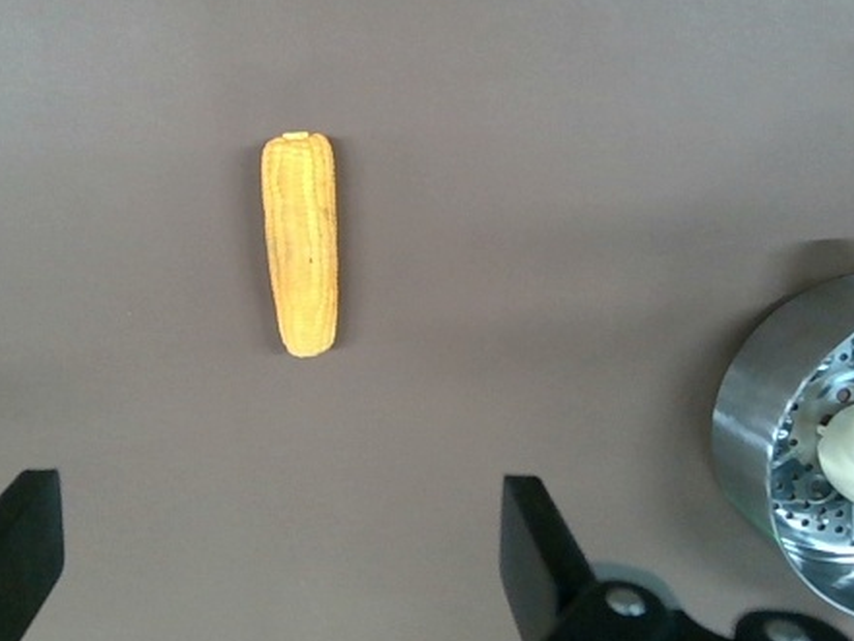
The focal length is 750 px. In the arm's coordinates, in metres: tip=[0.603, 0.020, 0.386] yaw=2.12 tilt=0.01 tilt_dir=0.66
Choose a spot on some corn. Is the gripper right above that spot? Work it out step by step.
Corn: at (297, 163)
Where the gripper would land: (316, 246)
Gap right in the picture ≈ -0.011 m
Gap up in the picture ≈ 0.056 m
Picture right, in the arm's axes = (cos(yaw), sin(yaw)) = (cos(2.12), sin(2.12)) = (-0.522, 0.853)
Picture up, in the arm's axes = (-sin(yaw), cos(yaw)) = (-0.853, -0.522)
Move = gap right * picture right + gap up * picture up = -0.011 * (-0.522, 0.853) + 0.056 * (-0.853, -0.522) = (-0.042, -0.039) m
Target = tip + move = (0.603, 0.020) + (-0.042, -0.039) = (0.561, -0.019) m
Length of the move = sqrt((-0.042)^2 + (-0.039)^2) = 0.057 m
Lined up (within 0.02 m)? 0.057 >= 0.02, so no
